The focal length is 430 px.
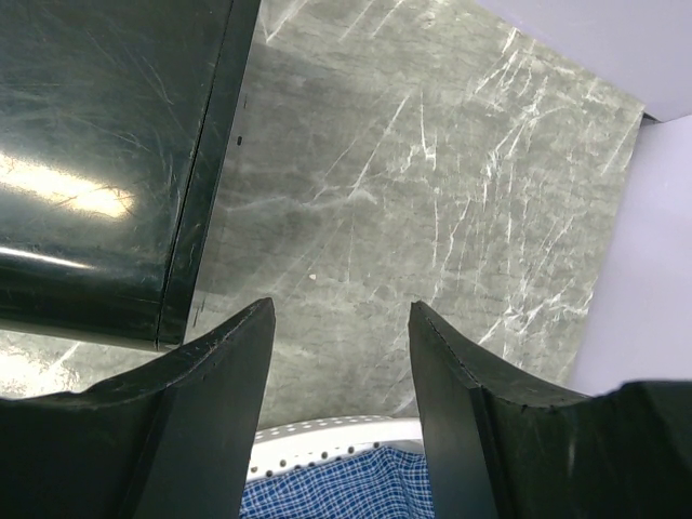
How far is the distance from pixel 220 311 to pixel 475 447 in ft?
0.886

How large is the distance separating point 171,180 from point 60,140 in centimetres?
3.1

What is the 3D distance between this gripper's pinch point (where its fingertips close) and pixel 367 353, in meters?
0.201

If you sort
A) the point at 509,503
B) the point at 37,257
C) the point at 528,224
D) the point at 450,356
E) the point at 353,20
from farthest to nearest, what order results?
1. the point at 528,224
2. the point at 353,20
3. the point at 37,257
4. the point at 450,356
5. the point at 509,503

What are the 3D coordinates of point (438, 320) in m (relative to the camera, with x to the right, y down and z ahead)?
(0.024, 0.018, 0.121)

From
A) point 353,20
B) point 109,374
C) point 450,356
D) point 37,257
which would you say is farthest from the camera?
point 353,20

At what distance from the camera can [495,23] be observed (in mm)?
373

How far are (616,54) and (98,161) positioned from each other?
43.4 centimetres

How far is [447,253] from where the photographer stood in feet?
1.185

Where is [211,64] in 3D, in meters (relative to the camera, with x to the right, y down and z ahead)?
(-0.044, -0.059, 0.130)

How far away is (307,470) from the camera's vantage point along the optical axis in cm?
31.6

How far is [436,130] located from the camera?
357 millimetres

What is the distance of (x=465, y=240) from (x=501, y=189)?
58 mm

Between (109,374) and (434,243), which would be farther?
(434,243)

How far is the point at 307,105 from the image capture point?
0.326 meters

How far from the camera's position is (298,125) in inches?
12.77

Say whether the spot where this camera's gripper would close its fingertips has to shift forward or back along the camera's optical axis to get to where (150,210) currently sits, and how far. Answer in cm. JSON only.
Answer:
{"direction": "back", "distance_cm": 2.3}

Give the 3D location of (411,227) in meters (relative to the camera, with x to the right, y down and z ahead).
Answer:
(0.047, -0.025, 0.352)

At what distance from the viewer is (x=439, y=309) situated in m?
0.360

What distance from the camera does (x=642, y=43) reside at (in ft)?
1.185

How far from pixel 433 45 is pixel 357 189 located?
141mm

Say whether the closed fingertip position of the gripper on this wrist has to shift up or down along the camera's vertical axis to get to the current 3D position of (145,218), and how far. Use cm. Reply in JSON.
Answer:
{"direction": "up", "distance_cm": 3.0}

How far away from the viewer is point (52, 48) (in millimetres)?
118

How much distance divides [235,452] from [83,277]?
0.068m

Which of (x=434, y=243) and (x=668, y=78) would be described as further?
(x=668, y=78)

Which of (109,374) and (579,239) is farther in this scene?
(579,239)

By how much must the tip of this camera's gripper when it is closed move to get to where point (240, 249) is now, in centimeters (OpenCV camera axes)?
(-7.8, -2.4, 16.4)
